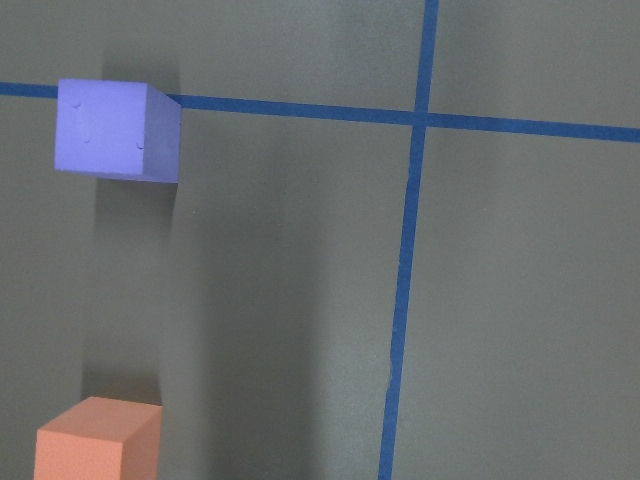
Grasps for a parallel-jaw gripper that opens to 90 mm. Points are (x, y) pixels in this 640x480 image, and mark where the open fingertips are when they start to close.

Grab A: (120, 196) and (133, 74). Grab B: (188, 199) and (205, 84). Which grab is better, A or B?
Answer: A

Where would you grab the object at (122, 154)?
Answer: [[109, 77], [136, 192]]

